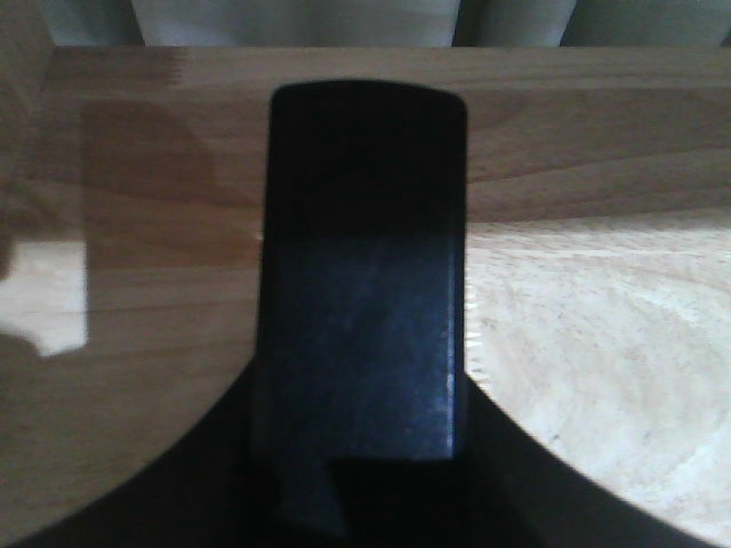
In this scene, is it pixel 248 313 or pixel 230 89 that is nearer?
pixel 248 313

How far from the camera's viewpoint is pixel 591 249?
0.623ft

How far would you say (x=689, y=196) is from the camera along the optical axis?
0.202m

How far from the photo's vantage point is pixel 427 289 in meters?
0.085

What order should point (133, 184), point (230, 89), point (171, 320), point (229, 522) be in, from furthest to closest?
point (230, 89) > point (133, 184) > point (171, 320) > point (229, 522)

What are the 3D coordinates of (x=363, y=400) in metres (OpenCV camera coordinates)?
(0.002, 0.022, 0.082)

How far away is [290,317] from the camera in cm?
8.4

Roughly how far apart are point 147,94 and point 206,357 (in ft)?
0.356

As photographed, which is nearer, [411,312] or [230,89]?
[411,312]

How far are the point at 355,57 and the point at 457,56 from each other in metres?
0.042

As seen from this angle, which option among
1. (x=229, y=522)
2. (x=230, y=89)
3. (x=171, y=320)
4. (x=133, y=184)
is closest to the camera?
(x=229, y=522)

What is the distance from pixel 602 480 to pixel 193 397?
0.374 feet

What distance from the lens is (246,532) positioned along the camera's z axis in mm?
75

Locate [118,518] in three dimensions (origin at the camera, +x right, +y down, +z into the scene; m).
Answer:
(-0.025, 0.029, 0.062)

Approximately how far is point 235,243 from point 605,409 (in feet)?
0.402

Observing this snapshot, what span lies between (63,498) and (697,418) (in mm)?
174

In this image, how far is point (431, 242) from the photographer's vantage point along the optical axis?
8.6 centimetres

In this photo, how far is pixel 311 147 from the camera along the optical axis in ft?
0.297

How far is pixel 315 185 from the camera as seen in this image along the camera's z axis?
3.49 inches

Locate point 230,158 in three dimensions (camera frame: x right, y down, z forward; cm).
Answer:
(-4.4, -3.2, 20.4)

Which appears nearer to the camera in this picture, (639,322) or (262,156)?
(639,322)

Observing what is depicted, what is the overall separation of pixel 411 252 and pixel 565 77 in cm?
18.0

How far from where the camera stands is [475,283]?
18.2 cm
